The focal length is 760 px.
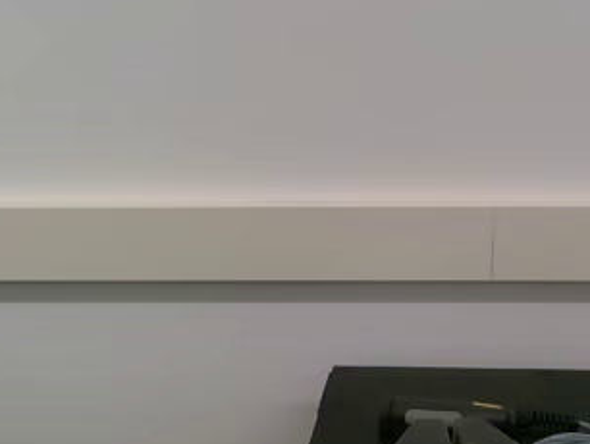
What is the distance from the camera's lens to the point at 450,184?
1157 mm

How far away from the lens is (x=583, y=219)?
1134mm

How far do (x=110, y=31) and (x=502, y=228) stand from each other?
0.65m

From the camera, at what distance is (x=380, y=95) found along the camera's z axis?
44.95 inches

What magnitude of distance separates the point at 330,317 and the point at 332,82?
1.201 feet

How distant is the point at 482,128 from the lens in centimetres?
113.4

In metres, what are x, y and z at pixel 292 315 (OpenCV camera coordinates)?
(-0.003, 0.152, 1.224)

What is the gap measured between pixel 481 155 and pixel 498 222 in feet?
0.35

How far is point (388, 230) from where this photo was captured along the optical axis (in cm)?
117.3

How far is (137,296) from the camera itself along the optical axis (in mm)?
1241

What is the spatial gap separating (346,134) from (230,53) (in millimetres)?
204

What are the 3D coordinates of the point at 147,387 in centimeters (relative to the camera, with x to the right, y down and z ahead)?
(-24.4, 27.6, 126.4)

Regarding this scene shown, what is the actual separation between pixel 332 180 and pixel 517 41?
33.9 centimetres

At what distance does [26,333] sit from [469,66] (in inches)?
32.35

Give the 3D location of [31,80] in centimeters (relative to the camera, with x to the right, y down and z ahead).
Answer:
(-38.7, -20.6, 120.1)

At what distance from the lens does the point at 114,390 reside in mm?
1271

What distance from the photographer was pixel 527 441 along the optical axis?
914 mm

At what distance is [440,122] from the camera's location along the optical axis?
3.737 ft

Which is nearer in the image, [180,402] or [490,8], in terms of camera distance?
[490,8]
